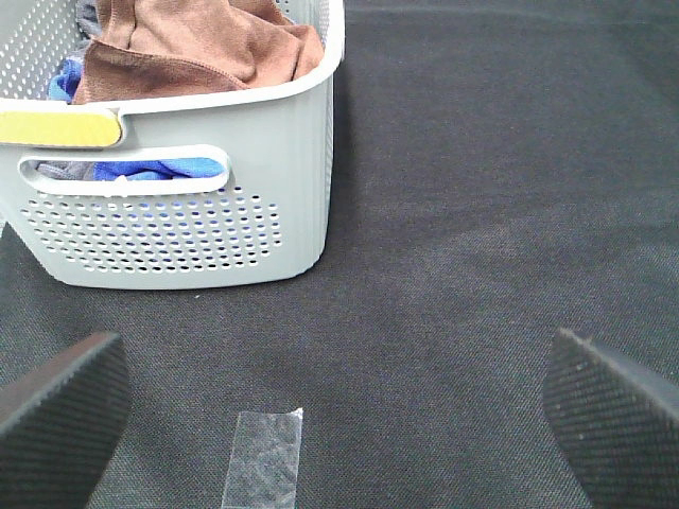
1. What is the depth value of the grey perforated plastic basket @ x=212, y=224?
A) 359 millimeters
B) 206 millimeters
A)
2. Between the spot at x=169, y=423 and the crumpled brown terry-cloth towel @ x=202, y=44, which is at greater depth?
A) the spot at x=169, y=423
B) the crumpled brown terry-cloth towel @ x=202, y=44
B)
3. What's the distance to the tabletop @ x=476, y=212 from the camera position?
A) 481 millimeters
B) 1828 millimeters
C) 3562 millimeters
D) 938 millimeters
A)
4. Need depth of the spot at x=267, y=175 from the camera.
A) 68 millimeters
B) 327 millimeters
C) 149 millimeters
B)
